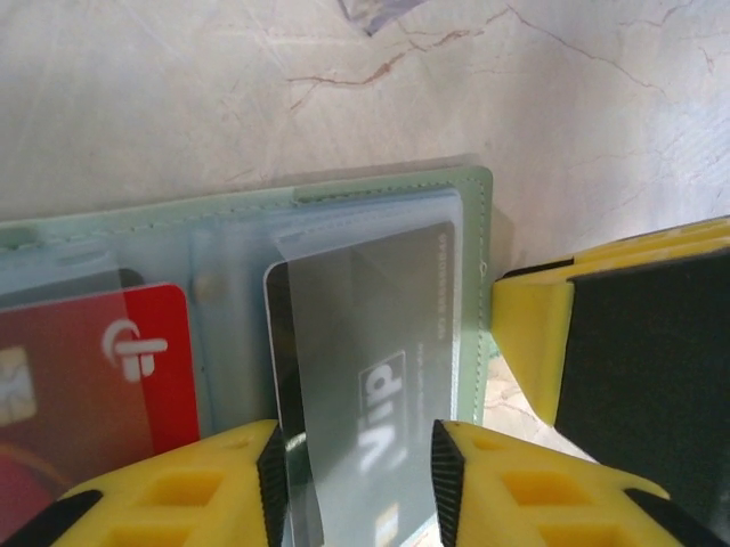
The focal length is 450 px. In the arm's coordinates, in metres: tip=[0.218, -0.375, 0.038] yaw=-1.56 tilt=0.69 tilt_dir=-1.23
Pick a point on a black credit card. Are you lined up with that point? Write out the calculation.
Black credit card: pixel (365, 342)
Where the gripper would land if lowered vertically: (342, 429)
Offset right in the image ≈ 0.006 m
Offset up in the image ≈ 0.019 m
Image right, in the arm's axes = (cos(yaw), sin(yaw)) = (cos(-1.56), sin(-1.56)) = (0.011, -1.000)
Image up, in the arm's axes = (-sin(yaw), cos(yaw)) = (1.000, 0.011)
Move = offset right × image right + offset up × image up = 0.006 × (0.011, -1.000) + 0.019 × (1.000, 0.011) = (0.019, -0.006) m
Target = tip + move = (0.218, -0.375) + (0.019, -0.006) = (0.237, -0.381) m
Length of the move = √(0.019² + (-0.006)²) = 0.01992 m
Lined up (within 0.02 m)? 0.01992 < 0.02, so yes
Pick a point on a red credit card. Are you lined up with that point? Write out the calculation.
Red credit card: pixel (91, 376)
Where the gripper would land if lowered vertically: (342, 429)
Offset right in the image ≈ -0.044 m
Offset up in the image ≈ 0.025 m
Image right, in the arm's axes = (cos(yaw), sin(yaw)) = (cos(-1.56), sin(-1.56)) = (0.011, -1.000)
Image up, in the arm's axes = (-sin(yaw), cos(yaw)) = (1.000, 0.011)
Move = offset right × image right + offset up × image up = -0.044 × (0.011, -1.000) + 0.025 × (1.000, 0.011) = (0.025, 0.044) m
Target = tip + move = (0.218, -0.375) + (0.025, 0.044) = (0.243, -0.331) m
Length of the move = √(0.025² + 0.044²) = 0.051 m
Lined up (within 0.02 m)? 0.051 ≥ 0.02, so no
